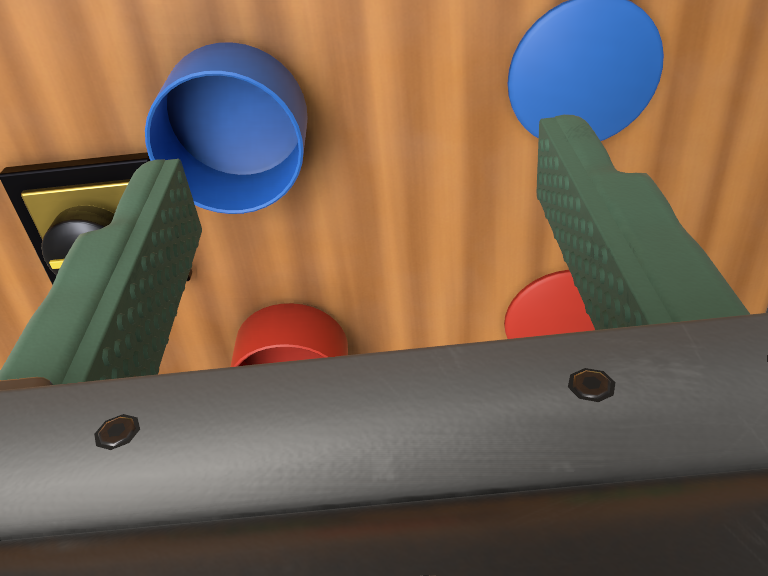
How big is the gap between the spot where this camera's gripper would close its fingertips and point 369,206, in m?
0.322

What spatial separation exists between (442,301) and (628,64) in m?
0.215

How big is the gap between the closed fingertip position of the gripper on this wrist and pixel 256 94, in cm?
29.1

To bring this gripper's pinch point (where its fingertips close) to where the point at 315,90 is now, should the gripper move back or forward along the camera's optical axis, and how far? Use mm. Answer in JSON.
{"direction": "forward", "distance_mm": 268}

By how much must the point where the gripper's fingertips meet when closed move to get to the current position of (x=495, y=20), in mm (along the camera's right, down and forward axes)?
(71, -132, 246)

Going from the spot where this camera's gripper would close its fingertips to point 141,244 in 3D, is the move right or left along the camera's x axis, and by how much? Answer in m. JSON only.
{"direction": "left", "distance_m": 0.040}

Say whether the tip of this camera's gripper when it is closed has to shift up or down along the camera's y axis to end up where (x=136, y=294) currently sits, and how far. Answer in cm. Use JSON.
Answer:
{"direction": "down", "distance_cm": 2.7}

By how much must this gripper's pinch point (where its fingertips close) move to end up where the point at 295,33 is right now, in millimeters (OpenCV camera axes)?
(-48, -125, 247)

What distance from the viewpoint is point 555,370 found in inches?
2.91

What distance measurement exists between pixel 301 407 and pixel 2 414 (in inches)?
1.35

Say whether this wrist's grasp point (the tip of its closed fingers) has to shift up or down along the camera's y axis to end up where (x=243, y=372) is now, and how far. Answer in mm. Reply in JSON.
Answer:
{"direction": "down", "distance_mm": 36}

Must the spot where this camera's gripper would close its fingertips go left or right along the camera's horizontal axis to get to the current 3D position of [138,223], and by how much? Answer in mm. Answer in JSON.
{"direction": "left", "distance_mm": 43}

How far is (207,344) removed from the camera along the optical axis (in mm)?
556

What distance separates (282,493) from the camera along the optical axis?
0.065 m

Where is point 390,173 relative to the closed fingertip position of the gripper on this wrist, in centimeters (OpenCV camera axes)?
(0.9, -5.2, 30.6)

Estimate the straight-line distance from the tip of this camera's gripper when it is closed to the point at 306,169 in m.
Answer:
0.310

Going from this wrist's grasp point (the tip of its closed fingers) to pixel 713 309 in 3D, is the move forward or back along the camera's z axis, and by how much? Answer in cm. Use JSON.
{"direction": "back", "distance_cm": 6.4}

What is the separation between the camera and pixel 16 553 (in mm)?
62

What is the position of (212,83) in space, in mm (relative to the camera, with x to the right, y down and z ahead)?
(-105, -125, 422)

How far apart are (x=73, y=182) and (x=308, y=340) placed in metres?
0.190
